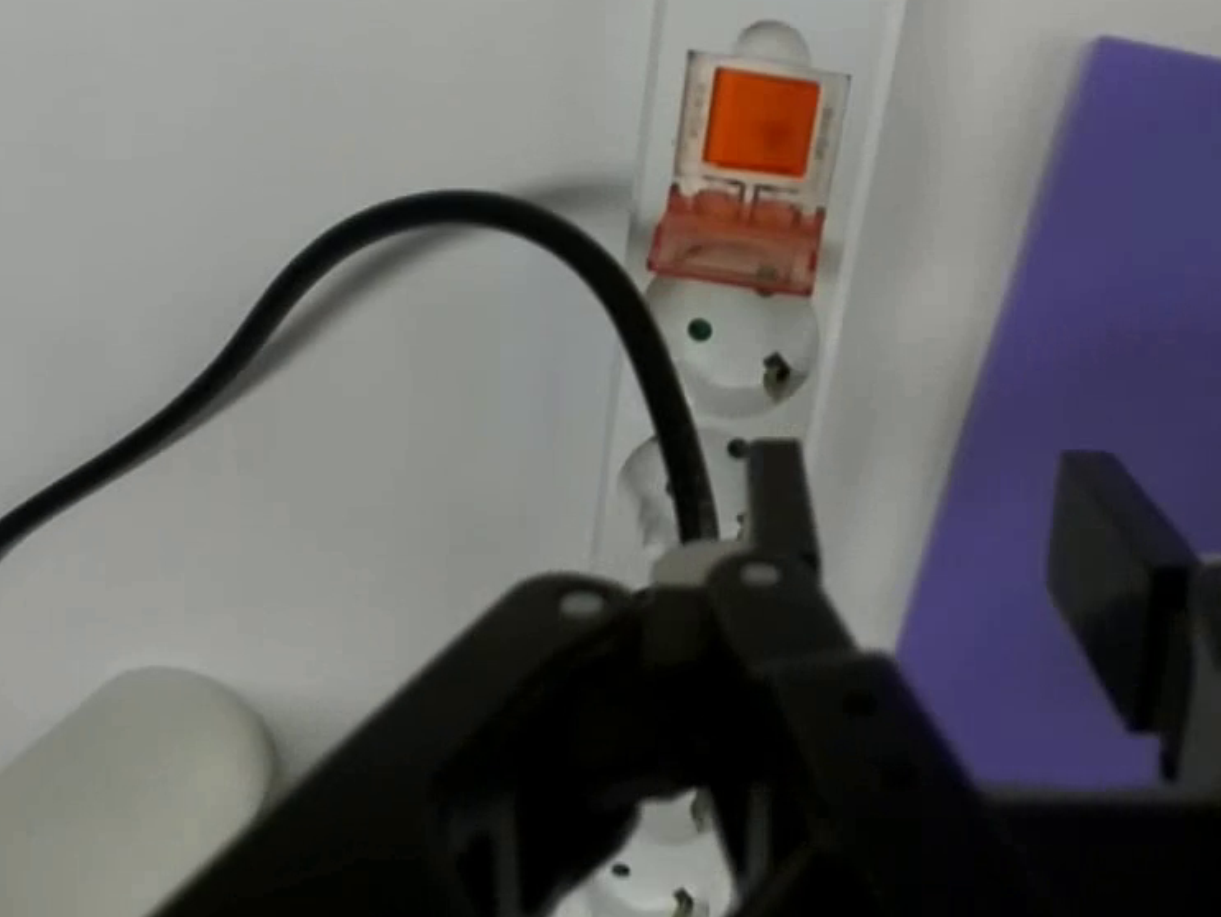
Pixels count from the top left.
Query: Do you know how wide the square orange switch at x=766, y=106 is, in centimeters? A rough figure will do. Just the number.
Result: 2
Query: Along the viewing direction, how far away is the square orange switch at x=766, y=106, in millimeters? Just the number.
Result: 241
